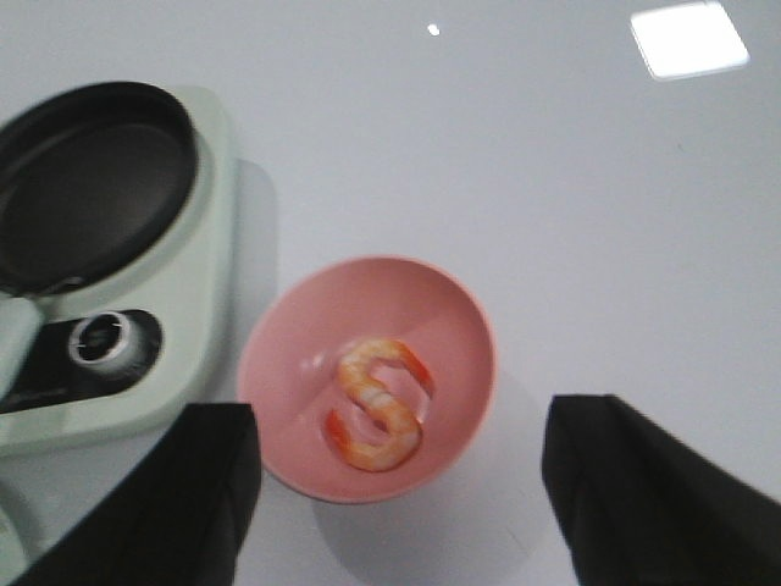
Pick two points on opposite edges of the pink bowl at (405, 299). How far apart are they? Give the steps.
Physical span ≈ 12.3 cm
Edge pixels: (327, 267), (412, 487)
Span in pixels = √((412 − 327)² + (487 − 267)²) = 236 px
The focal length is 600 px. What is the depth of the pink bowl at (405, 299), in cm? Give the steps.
Distance = focal length × physical span ÷ span in pixels = 600 × 12.3 ÷ 236 = 31.3 cm
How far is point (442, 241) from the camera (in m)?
0.40
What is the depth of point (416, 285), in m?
0.33
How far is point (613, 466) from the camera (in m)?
0.09
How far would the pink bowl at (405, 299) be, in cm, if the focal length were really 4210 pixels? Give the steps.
Distance = focal length × physical span ÷ span in pixels = 4210 × 12.3 ÷ 236 = 219.4 cm
